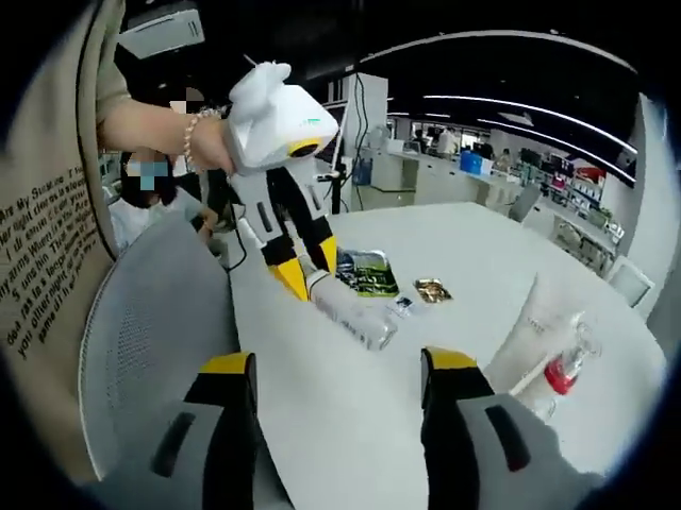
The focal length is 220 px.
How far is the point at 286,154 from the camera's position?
0.478ft

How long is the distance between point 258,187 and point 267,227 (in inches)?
1.37

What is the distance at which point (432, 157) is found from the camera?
331.5cm

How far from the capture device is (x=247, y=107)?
11.2 cm

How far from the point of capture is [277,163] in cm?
15.5

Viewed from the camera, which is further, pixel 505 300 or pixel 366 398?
pixel 505 300

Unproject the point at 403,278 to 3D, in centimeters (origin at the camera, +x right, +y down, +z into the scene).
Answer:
(12.9, 4.8, 42.8)

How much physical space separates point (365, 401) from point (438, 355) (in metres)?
0.177

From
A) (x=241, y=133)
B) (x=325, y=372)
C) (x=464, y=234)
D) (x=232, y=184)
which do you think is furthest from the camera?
(x=464, y=234)

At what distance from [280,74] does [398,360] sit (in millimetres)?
328

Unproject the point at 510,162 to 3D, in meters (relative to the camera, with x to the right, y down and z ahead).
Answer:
(3.974, -2.149, 3.704)

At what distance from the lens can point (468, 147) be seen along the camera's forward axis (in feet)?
13.922

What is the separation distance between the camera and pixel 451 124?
167.00 inches

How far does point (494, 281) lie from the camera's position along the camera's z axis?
42.4 cm

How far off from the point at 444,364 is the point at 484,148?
18.988 ft

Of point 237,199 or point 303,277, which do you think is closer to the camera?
point 237,199

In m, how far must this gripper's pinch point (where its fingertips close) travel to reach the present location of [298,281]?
0.089

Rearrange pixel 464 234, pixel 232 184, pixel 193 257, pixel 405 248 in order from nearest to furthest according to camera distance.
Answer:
pixel 232 184 < pixel 193 257 < pixel 405 248 < pixel 464 234

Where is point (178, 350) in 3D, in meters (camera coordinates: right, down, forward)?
(-0.178, 0.106, 0.185)

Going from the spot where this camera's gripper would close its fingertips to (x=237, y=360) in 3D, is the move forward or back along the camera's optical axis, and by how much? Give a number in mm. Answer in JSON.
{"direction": "back", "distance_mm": 37}

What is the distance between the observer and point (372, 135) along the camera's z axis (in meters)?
3.616

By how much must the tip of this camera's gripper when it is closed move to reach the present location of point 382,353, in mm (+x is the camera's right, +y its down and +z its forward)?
(49, 79, 151)

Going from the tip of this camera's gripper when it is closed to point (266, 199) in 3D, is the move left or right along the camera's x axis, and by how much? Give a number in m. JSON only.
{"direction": "left", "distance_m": 0.071}

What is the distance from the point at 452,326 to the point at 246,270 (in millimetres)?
402

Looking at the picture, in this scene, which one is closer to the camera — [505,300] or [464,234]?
[505,300]

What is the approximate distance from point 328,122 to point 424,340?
0.302 m

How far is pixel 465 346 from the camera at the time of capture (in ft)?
0.916
